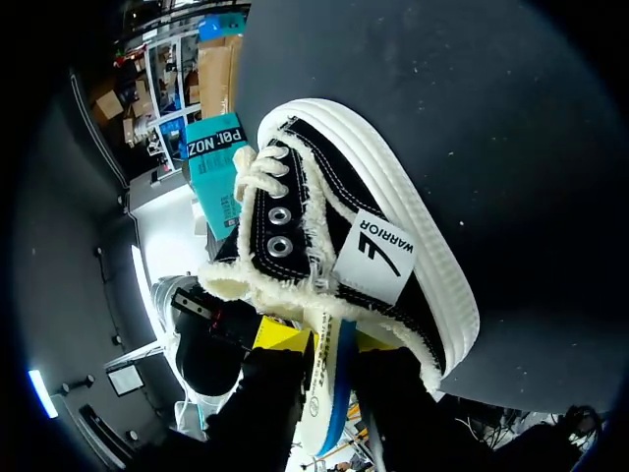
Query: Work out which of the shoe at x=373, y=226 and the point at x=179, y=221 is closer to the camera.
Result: The shoe at x=373, y=226
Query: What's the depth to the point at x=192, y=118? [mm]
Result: 1938 mm
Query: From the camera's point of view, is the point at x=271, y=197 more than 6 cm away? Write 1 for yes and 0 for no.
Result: 1
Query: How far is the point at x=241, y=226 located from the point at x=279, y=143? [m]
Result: 0.069 m
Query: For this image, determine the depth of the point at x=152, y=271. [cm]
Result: 253.2 cm
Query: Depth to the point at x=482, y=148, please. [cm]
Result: 6.9 cm
